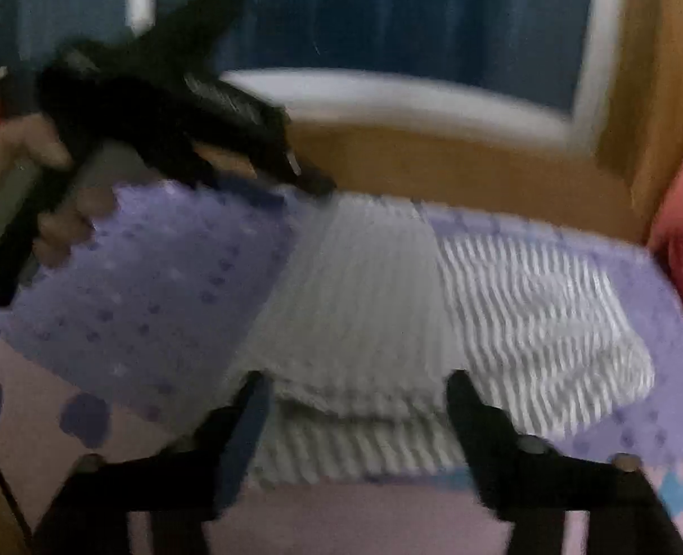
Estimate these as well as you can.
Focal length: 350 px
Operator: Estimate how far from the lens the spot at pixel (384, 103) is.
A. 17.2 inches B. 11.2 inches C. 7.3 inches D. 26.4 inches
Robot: A. 17.2 inches
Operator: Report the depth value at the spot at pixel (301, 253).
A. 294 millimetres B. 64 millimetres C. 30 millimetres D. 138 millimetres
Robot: A. 294 millimetres
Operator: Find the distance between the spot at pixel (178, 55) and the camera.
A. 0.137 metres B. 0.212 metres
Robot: A. 0.137 metres
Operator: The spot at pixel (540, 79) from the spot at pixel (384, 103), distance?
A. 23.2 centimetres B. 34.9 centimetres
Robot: A. 23.2 centimetres
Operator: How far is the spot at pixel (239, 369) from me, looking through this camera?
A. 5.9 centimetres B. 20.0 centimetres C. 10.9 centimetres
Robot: B. 20.0 centimetres
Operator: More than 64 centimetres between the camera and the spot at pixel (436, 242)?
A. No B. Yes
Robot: A. No
